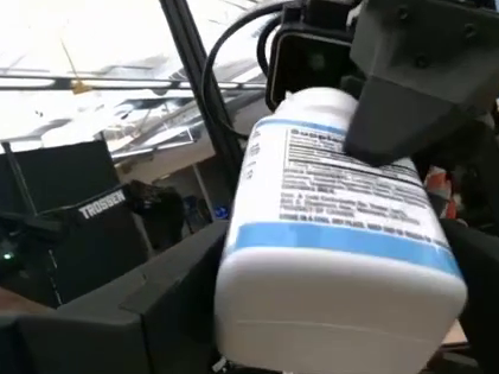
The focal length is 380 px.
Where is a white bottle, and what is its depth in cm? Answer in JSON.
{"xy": [339, 295], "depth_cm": 7.4}
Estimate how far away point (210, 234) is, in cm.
9.3
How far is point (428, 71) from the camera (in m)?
0.14
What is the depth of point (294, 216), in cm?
7.9
